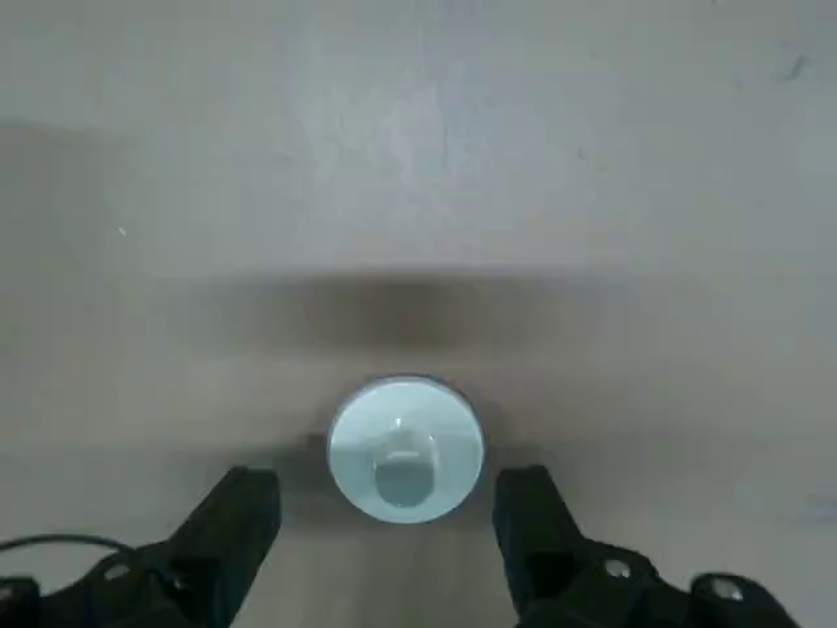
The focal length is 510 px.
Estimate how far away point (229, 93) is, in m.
0.179
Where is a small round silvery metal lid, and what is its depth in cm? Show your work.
Pixel: (403, 449)
Edges: (327, 450), (484, 450)
Size in the image = 484 - 327 = 157 px
Physical size ≈ 6.0 cm
Distance = focal length · physical size / size in the image = 510 · 6.0 / 157 = 19.5 cm
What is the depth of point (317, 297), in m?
0.191
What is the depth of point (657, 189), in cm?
18.7
